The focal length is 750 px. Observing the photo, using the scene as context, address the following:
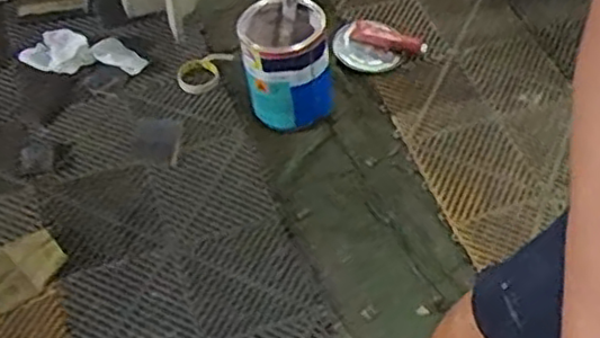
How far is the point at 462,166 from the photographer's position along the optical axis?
1.481 metres

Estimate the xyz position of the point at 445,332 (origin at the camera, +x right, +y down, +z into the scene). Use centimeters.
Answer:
(17.1, 19.3, 88.3)

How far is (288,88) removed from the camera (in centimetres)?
141.8

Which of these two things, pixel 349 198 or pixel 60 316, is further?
pixel 349 198

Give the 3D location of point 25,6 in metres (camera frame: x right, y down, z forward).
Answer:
(-0.624, -0.370, 1.709)

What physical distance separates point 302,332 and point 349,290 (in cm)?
12.2

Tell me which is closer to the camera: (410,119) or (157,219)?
(157,219)

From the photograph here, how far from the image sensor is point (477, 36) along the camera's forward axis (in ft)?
5.666

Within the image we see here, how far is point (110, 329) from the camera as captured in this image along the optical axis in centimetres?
121.4

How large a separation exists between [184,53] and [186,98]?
0.397 feet

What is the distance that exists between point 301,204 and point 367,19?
1.688 feet

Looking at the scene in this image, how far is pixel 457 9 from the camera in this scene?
1786 mm

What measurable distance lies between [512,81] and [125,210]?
2.844 ft

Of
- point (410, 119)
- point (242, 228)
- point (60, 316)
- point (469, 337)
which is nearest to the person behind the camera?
point (469, 337)

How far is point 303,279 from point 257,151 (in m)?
0.290

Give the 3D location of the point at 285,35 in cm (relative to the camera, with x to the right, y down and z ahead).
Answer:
(-2.9, -26.2, 147.9)

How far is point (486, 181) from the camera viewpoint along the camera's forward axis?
1464 mm

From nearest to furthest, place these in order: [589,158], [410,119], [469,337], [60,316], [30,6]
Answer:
1. [589,158]
2. [469,337]
3. [60,316]
4. [410,119]
5. [30,6]

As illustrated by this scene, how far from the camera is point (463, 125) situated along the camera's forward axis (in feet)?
5.015

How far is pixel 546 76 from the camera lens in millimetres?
1653

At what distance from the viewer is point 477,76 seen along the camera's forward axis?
5.380ft

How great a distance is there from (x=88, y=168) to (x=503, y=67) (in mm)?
915

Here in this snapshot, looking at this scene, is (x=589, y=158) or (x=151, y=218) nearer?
(x=589, y=158)
